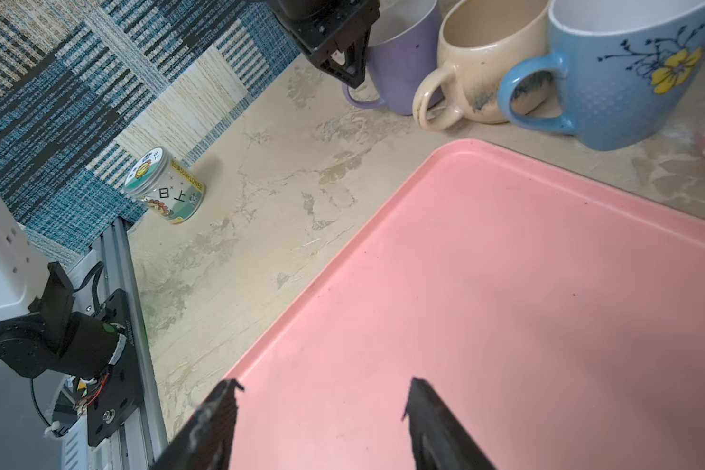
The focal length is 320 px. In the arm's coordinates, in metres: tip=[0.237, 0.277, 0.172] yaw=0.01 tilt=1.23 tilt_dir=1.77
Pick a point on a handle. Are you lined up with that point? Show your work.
Handle: pixel (442, 75)
Going straight down, the gripper lands at: (437, 459)
Error right in the picture ≈ 0.081 m
Error up in the picture ≈ 0.239 m
Picture right, in the arm's axes = (cos(yaw), sin(yaw)) = (cos(0.01), sin(0.01)) = (1.000, 0.010)
Picture up, in the arm's axes = (-sin(yaw), cos(yaw)) = (-0.010, 1.000)
Move = error right × picture right + error up × picture up = 0.081 × (1.000, 0.010) + 0.239 × (-0.010, 1.000) = (0.079, 0.240) m
New position = tip + move = (0.237, 0.277) + (0.079, 0.240) = (0.316, 0.517) m
Length of the move = √(0.079² + 0.240²) = 0.253 m
Lined up (within 0.02 m)? 0.253 ≥ 0.02, so no
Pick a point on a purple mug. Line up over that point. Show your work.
Purple mug: pixel (401, 53)
Going straight down, the gripper lands at: (437, 459)
Error right in the picture ≈ 0.056 m (measured in the arm's xy plane; from this camera angle, the point appears left of the landing spot)
Error up in the picture ≈ 0.291 m
Picture right, in the arm's axes = (cos(yaw), sin(yaw)) = (cos(0.01), sin(0.01)) = (1.000, 0.010)
Picture up, in the arm's axes = (-sin(yaw), cos(yaw)) = (-0.010, 1.000)
Move = error right × picture right + error up × picture up = 0.056 × (1.000, 0.010) + 0.291 × (-0.010, 1.000) = (0.053, 0.292) m
New position = tip + move = (0.237, 0.277) + (0.053, 0.292) = (0.290, 0.569) m
Length of the move = √(0.053² + 0.292²) = 0.297 m
Already lined up (within 0.02 m)? 0.297 ≥ 0.02, so no
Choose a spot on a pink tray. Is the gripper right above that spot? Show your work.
Pink tray: pixel (585, 314)
Going straight down, the gripper lands at: (437, 459)
Error right in the picture ≈ 0.108 m
Error up in the picture ≈ 0.064 m
Picture right, in the arm's axes = (cos(yaw), sin(yaw)) = (cos(0.01), sin(0.01)) = (1.000, 0.010)
Picture up, in the arm's axes = (-sin(yaw), cos(yaw)) = (-0.010, 1.000)
Move = error right × picture right + error up × picture up = 0.108 × (1.000, 0.010) + 0.064 × (-0.010, 1.000) = (0.107, 0.065) m
New position = tip + move = (0.237, 0.277) + (0.107, 0.065) = (0.344, 0.342) m
Length of the move = √(0.107² + 0.065²) = 0.125 m
Lined up (within 0.02 m)? 0.125 ≥ 0.02, so no
